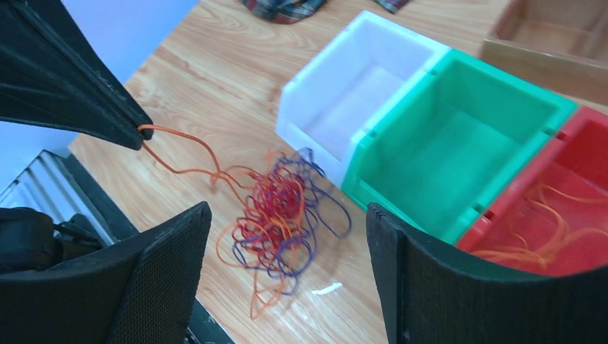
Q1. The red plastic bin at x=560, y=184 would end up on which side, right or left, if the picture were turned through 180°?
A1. left

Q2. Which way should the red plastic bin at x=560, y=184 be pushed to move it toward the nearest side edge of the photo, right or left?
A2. right

